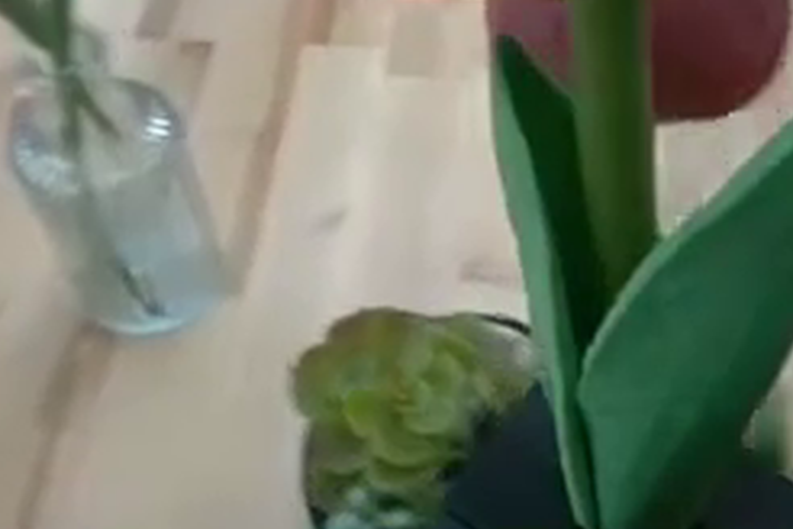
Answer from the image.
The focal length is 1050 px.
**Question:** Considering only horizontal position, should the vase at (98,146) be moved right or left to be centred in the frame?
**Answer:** right

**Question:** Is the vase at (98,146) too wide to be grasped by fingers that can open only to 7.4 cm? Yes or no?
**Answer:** no

